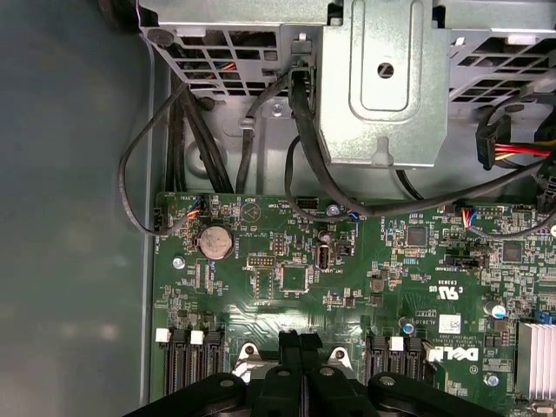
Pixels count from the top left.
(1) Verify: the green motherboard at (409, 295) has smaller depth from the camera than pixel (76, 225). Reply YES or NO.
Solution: NO
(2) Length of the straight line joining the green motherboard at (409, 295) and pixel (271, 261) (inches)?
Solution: 3.4 in
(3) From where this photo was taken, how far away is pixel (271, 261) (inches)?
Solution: 8.4 in
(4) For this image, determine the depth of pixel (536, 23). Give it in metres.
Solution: 0.130 m
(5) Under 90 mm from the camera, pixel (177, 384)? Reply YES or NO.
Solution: NO
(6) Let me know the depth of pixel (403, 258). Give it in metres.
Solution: 0.210 m
